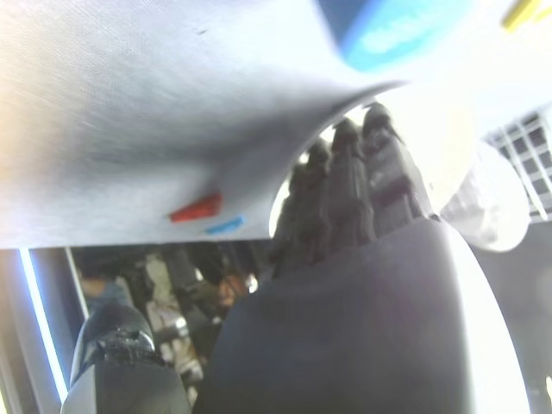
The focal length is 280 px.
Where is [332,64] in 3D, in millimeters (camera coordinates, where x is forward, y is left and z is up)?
(131, -17, 72)

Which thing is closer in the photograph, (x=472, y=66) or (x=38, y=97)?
(x=38, y=97)

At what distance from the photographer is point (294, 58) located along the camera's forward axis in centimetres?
11.7

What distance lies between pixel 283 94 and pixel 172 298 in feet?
6.425

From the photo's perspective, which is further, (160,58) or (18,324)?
(18,324)

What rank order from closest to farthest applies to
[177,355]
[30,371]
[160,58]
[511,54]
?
[160,58]
[511,54]
[30,371]
[177,355]

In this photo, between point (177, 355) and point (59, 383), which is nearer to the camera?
point (59, 383)

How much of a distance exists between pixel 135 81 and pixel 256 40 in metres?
0.044

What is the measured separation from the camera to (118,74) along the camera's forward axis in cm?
9.1

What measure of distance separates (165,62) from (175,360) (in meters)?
2.040

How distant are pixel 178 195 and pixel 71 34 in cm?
15.1

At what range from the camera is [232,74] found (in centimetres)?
11.2

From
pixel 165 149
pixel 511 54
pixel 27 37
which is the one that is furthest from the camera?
pixel 511 54

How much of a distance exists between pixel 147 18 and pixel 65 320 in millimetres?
524

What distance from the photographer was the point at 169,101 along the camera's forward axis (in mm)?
113

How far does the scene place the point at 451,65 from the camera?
17.9 centimetres

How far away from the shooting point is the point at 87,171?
0.138 meters

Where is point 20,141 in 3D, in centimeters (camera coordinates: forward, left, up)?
(10.1, 10.1, 2.9)

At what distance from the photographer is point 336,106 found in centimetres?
17.4

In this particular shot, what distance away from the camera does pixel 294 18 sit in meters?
0.097

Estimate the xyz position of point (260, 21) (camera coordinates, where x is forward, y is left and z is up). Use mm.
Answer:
(92, 12, 65)

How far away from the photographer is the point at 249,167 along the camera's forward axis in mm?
217

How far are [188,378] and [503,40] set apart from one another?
208.4 cm
